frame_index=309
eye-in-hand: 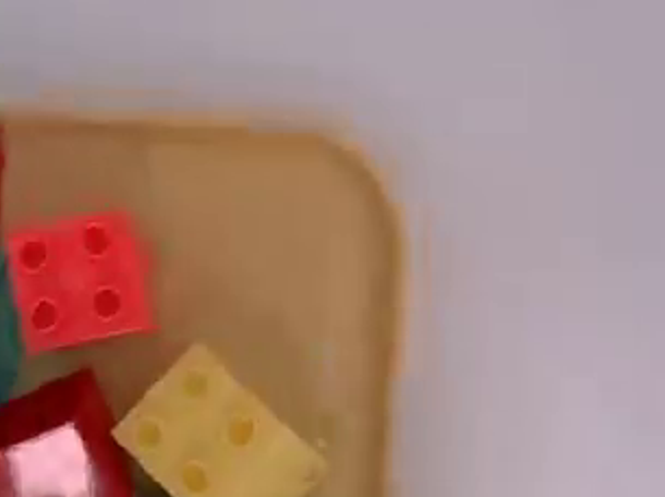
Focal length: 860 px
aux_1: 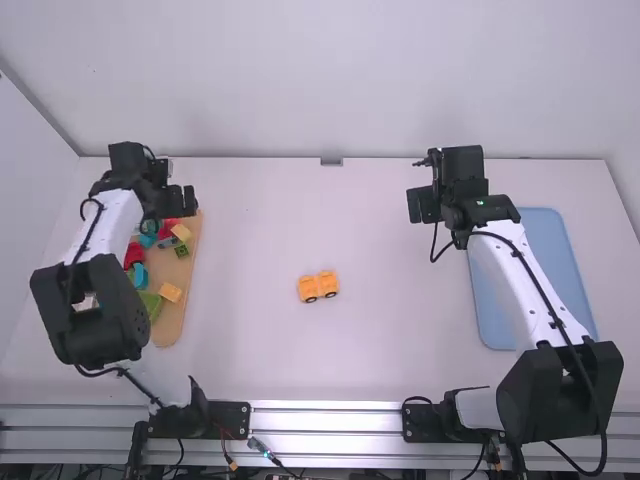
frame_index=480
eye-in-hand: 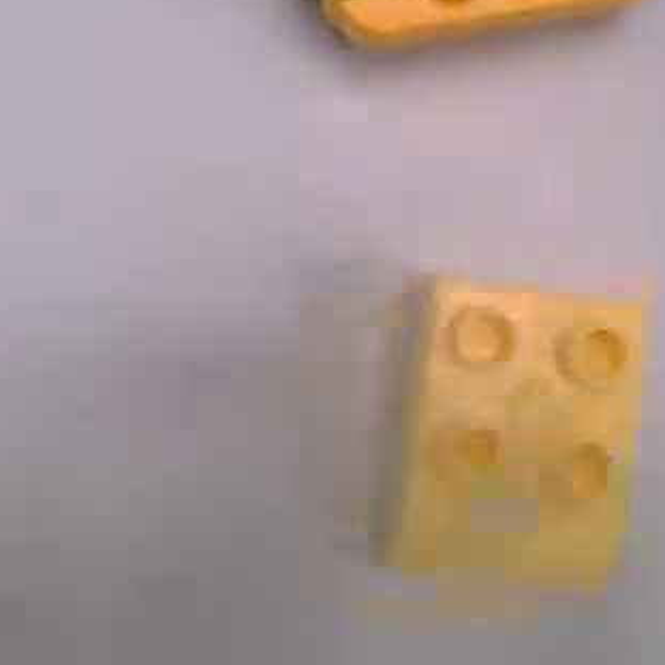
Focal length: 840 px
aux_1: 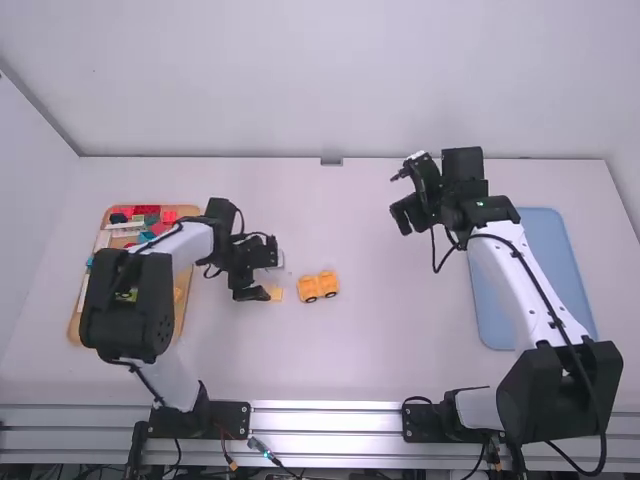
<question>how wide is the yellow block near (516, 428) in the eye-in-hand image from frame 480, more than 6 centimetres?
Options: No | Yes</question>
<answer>No</answer>
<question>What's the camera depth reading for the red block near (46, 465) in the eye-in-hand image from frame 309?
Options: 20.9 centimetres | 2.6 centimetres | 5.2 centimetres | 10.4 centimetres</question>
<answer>20.9 centimetres</answer>
